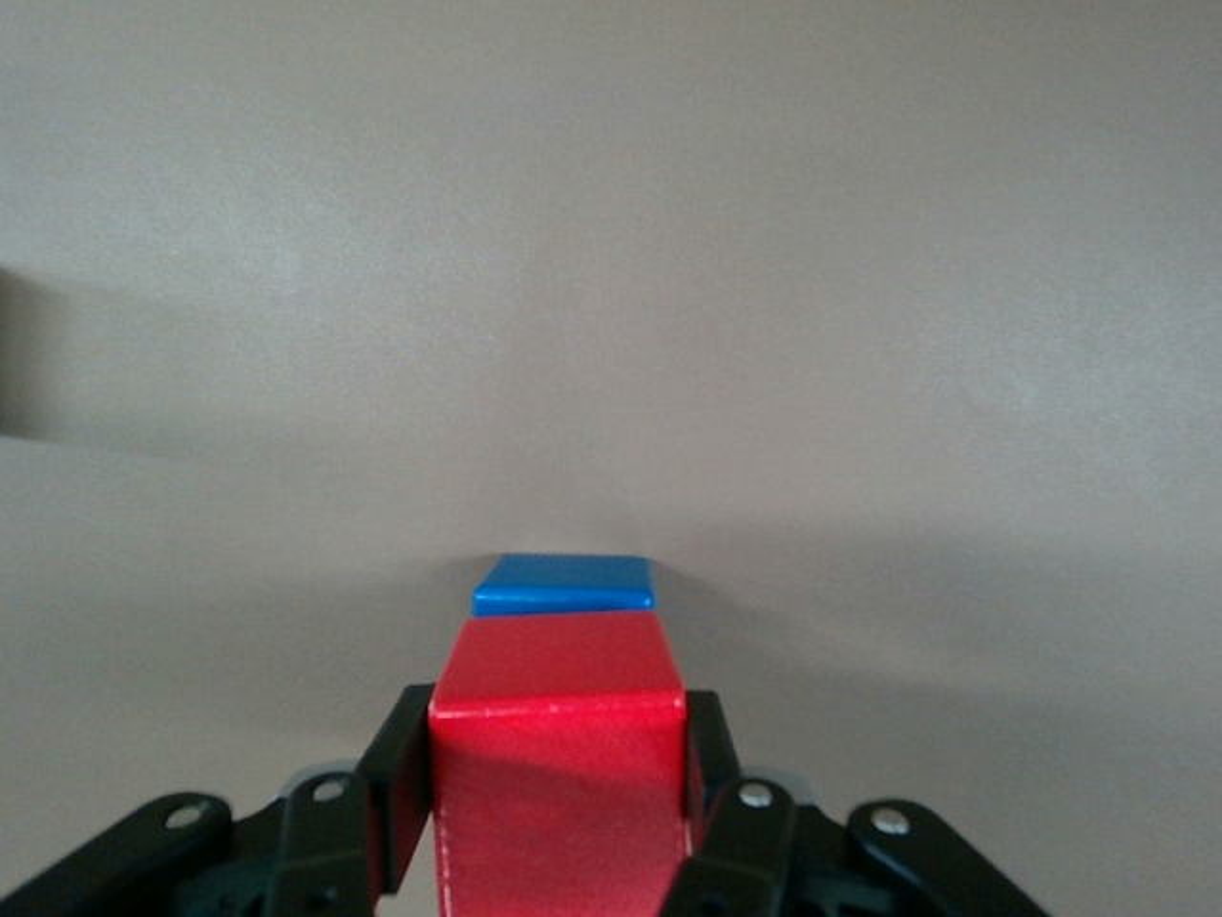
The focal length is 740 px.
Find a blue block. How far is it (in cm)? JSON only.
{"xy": [527, 583], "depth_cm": 20.8}
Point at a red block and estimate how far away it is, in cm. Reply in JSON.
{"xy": [558, 715], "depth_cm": 13.7}
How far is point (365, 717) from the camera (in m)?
0.250
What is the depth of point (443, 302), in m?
0.241
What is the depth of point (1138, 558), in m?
0.243
